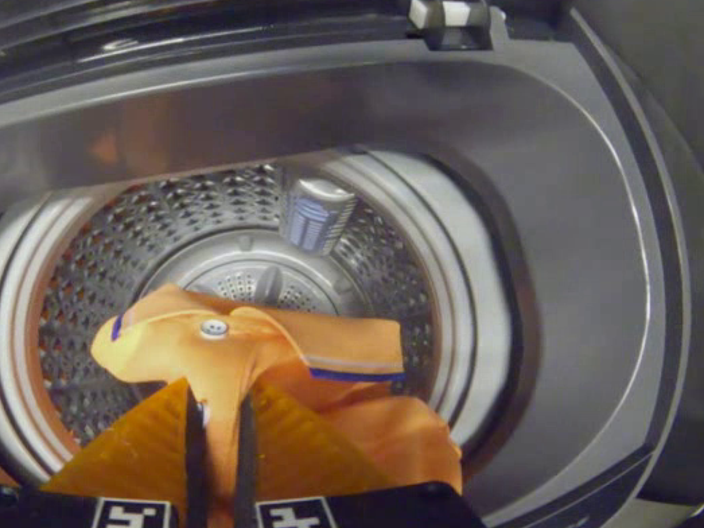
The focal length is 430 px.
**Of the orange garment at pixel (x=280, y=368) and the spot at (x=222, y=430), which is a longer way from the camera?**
The orange garment at pixel (x=280, y=368)

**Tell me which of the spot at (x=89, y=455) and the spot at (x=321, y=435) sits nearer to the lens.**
The spot at (x=89, y=455)

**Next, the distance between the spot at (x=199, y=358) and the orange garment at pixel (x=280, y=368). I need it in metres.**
0.028 m

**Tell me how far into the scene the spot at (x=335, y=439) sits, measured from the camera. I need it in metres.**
0.108 m

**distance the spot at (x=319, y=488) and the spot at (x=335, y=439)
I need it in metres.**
0.023 m

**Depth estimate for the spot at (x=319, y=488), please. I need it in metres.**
0.086 m

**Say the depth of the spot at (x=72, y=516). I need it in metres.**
0.054 m

